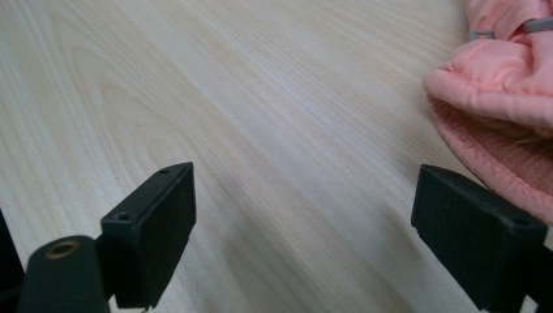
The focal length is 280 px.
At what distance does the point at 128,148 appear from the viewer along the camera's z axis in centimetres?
13.9

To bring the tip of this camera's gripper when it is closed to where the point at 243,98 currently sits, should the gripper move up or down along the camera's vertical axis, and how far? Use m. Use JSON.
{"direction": "up", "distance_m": 0.036}

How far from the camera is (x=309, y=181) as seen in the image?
0.403 ft

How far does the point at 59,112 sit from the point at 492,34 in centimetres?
20.9

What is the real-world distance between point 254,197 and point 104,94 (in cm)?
10.5

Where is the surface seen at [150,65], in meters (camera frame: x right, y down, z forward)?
(-0.071, -0.052, 0.161)

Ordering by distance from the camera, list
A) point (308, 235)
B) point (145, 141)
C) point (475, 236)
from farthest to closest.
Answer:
point (145, 141) → point (308, 235) → point (475, 236)

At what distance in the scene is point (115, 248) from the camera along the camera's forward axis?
0.190 ft

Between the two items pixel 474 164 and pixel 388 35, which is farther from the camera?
pixel 388 35

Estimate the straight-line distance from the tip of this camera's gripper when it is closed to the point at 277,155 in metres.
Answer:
0.020

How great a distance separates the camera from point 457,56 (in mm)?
104

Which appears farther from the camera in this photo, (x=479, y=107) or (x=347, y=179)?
(x=347, y=179)

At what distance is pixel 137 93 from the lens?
153 millimetres

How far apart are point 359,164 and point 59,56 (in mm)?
187

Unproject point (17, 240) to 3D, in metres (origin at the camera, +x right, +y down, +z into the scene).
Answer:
(-0.114, 0.037, 0.124)

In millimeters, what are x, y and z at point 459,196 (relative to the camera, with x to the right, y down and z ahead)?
(45, 10, 69)

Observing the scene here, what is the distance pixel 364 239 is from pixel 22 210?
0.502ft

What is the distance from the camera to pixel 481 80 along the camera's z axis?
9.3 cm

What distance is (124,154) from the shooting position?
0.137 m

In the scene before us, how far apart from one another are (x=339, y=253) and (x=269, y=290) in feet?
0.099

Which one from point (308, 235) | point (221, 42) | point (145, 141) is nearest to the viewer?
point (308, 235)

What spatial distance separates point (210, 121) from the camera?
0.141 meters

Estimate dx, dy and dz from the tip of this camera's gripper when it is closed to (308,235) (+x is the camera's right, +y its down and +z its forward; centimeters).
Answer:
(0.4, 2.5, 0.1)

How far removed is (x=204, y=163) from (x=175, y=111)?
35 mm

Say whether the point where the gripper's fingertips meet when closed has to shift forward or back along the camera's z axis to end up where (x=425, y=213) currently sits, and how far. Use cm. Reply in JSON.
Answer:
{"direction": "back", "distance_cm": 3.0}

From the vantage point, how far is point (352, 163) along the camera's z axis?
0.408ft

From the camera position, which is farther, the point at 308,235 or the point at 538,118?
the point at 308,235
